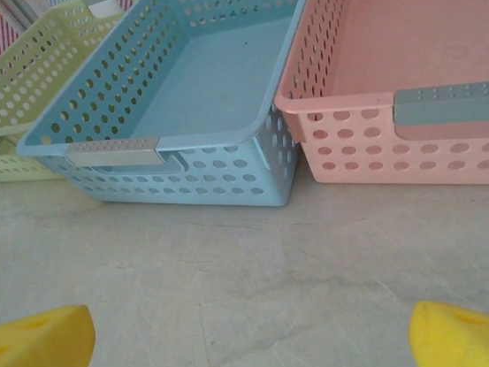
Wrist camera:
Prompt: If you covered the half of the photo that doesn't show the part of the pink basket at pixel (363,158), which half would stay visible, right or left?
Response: right

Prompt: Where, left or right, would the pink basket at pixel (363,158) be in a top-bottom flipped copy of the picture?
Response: right

